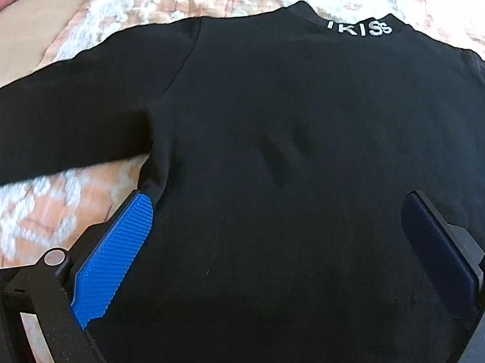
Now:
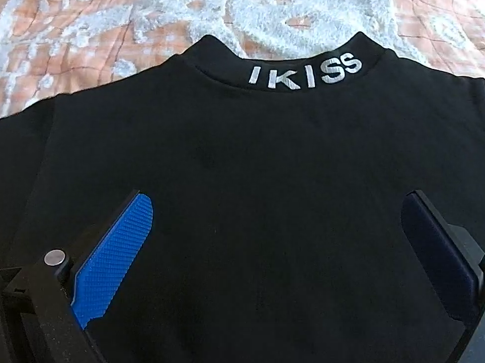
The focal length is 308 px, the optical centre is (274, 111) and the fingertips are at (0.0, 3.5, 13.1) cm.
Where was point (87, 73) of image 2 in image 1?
[215, 12]
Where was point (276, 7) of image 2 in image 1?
out of view
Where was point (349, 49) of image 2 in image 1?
[383, 21]
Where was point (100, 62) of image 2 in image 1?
[221, 9]
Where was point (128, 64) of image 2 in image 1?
[244, 12]
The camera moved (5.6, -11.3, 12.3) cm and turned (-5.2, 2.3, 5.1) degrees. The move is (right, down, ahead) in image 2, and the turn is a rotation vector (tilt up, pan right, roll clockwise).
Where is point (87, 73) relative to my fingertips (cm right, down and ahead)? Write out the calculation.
Same point in image 1: (215, 12)
Lens distortion: too large to triangulate
Depth by eye: about 22.4 cm
Right of the camera: about -15.9 cm
Down from the camera: about -3.3 cm
From the fingertips = (right, down, depth) - fingertips = (-15.9, -3.3, 22.4) - (0.0, 3.5, 13.1) = (-15.9, -6.8, 9.3) cm
Between the fingers? no
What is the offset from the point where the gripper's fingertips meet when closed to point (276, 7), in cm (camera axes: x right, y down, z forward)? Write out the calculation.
Same point in image 1: out of view, so can't triangulate
Depth by eye: about 30.1 cm
Right of the camera: about 0.2 cm
Down from the camera: about -10.6 cm
From the fingertips = (right, down, depth) - fingertips = (0.2, -10.6, 30.1) - (0.0, 3.5, 13.1) = (0.2, -14.1, 17.0) cm
Between the fingers? no
